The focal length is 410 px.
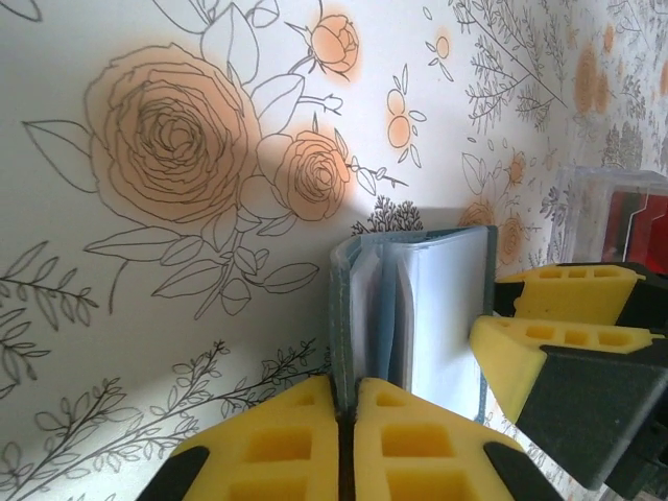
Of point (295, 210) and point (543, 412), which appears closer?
point (295, 210)

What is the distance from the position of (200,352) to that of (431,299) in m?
0.085

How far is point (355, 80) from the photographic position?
0.128 m

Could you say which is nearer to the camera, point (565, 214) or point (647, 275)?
point (647, 275)

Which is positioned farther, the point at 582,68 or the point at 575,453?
the point at 582,68

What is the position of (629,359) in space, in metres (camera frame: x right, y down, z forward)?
(0.093, 0.035, 0.129)

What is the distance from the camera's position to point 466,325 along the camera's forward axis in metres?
0.176

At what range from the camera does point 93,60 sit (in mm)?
79

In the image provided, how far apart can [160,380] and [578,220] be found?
0.297 m

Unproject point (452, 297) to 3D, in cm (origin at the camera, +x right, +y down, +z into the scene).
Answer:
(4.6, 1.9, 16.2)

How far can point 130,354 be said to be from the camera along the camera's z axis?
3.60 inches

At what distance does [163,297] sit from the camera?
0.095m

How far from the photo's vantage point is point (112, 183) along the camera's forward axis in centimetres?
8.4

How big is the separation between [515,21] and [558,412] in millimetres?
177

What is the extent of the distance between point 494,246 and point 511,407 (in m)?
0.069

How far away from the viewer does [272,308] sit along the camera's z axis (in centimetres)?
11.7

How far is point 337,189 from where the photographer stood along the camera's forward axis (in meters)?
0.129
